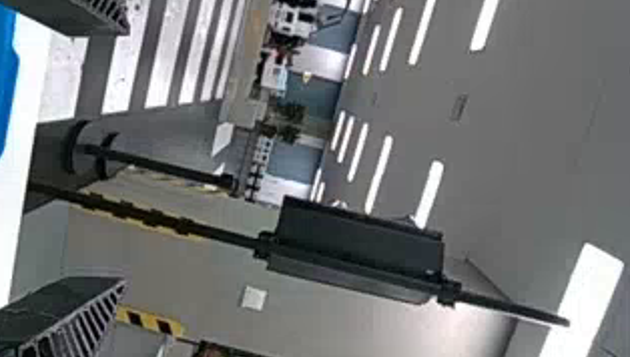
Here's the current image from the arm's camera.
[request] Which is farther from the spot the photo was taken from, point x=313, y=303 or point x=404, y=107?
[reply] Point x=404, y=107
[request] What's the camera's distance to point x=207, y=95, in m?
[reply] 5.48 m
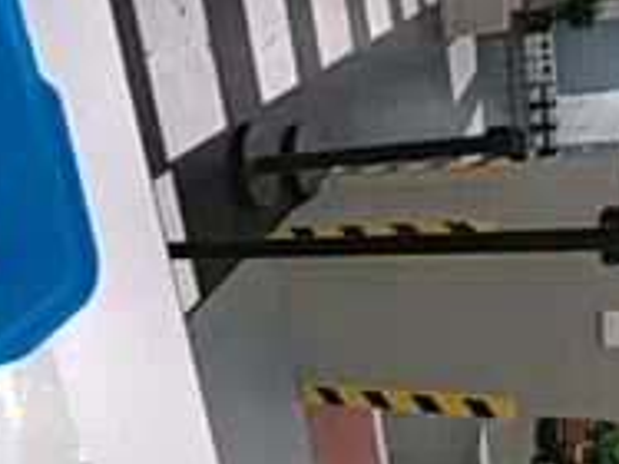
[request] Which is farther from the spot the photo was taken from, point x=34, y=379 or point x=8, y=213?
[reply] Point x=34, y=379
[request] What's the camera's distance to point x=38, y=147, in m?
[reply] 0.37 m
